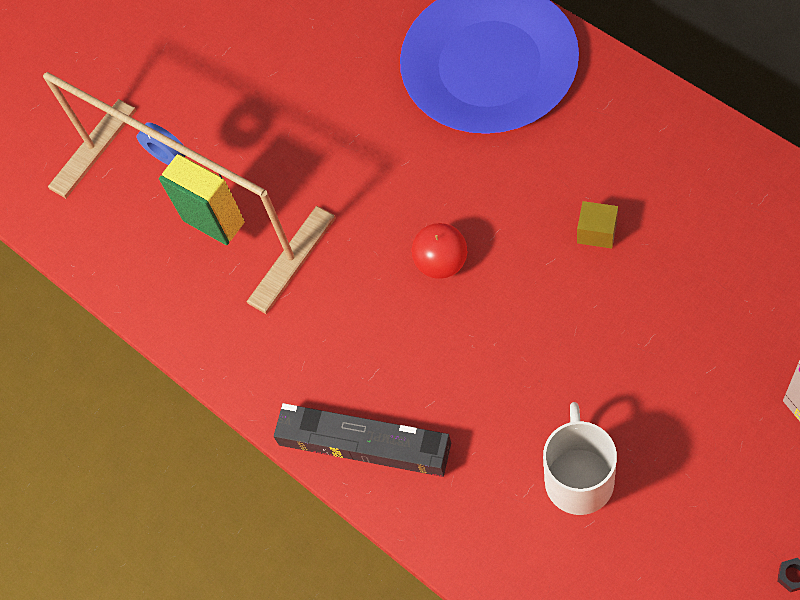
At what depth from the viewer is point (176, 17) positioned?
1.94 metres

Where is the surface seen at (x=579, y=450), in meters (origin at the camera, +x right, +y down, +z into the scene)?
(0.214, 0.179, 1.606)

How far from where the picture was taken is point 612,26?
7.023 feet

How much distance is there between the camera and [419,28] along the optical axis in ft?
6.12

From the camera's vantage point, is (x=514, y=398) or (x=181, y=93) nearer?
(x=514, y=398)

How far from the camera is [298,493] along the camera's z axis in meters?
2.48

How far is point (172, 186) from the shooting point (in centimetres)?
164.2

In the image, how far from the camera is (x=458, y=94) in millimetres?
1829

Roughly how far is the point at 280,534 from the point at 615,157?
1.04 m

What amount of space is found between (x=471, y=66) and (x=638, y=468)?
605mm

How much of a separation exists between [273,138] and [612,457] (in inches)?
25.71

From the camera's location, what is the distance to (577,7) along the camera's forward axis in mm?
2168

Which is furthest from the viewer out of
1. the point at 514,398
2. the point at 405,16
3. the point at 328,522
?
the point at 328,522

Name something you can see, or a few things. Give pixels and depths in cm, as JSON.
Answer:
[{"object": "plate", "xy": [489, 62], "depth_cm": 184.4}, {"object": "sponge", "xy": [202, 199], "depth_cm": 162.7}]

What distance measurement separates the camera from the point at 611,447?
1.51 metres

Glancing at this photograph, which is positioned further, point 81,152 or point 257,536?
point 257,536

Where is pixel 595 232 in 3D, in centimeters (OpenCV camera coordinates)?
(24.4, -8.4, 168.2)

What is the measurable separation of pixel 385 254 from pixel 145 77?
45.5cm
